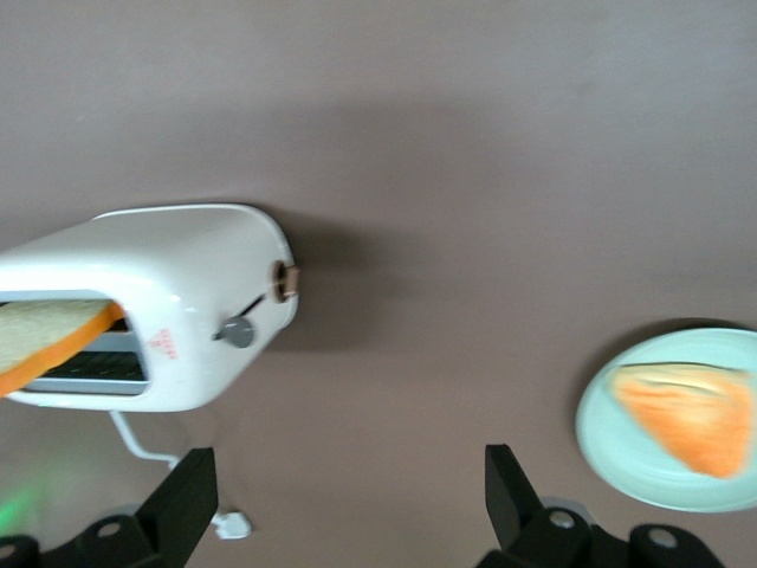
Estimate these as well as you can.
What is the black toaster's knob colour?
The toaster is white; its knob is grey.

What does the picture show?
A robot gripper is above a brownish-grey surface with a white toaster holding a slice of bread and a pale blue-green plate with a piece of bread on it.

How much do the fingers need to go left or right to get in line with the toaster located at (x=176, y=272)? In metres, please. No need to be exact.
From here, 0.13 m to the left.

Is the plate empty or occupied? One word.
Occupied

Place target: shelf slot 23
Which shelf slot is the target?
The target is shelf slot 23.

